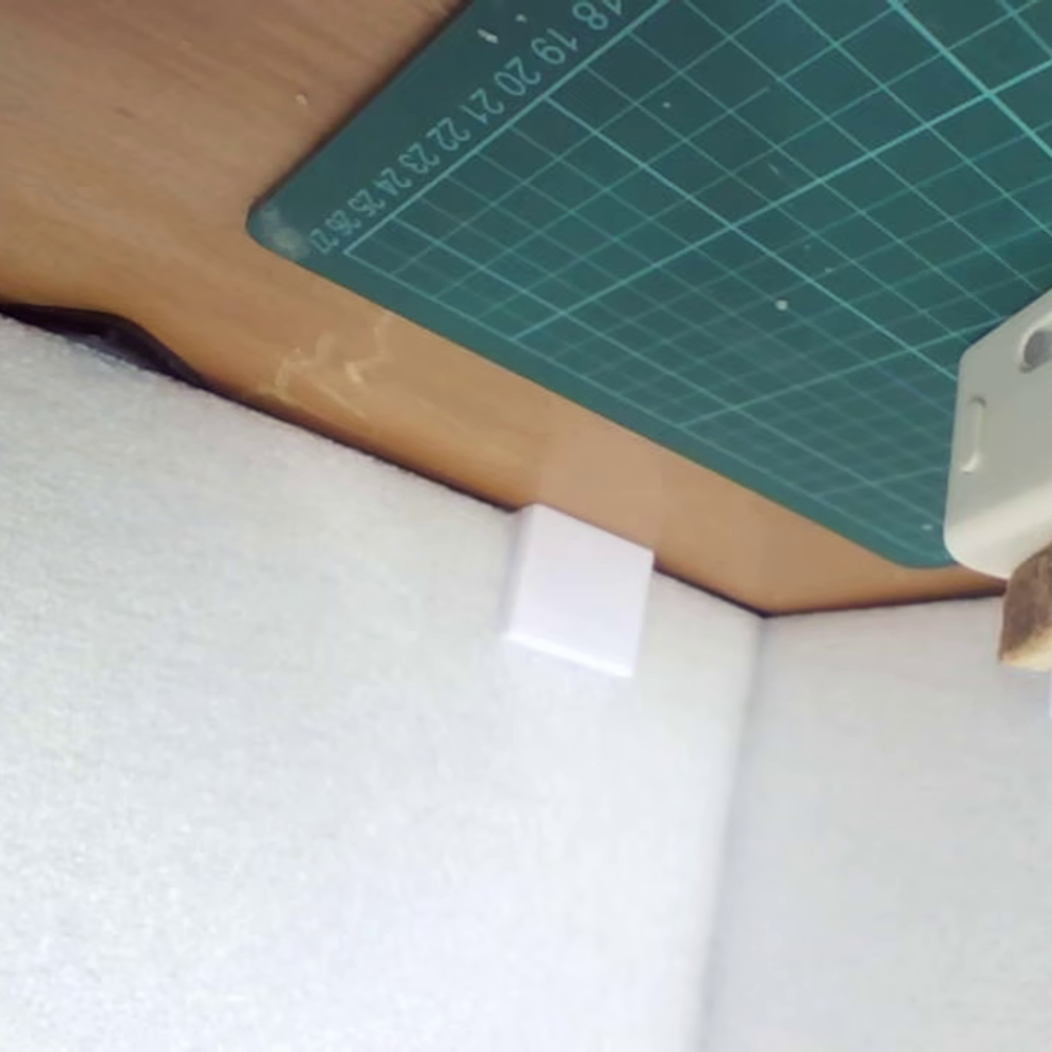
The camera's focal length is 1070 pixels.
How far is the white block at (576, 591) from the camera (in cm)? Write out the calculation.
Real span ≈ 6.6 cm
Edge pixels: (557, 656), (595, 528)
Apparent span = √((595 - 557)² + (656 - 528)²) = 134 px
Depth = focal length × real span / apparent span = 1070 × 6.6 / 134 = 52.7 cm
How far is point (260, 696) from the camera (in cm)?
43.3
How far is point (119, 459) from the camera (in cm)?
41.2
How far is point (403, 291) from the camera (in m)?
0.343
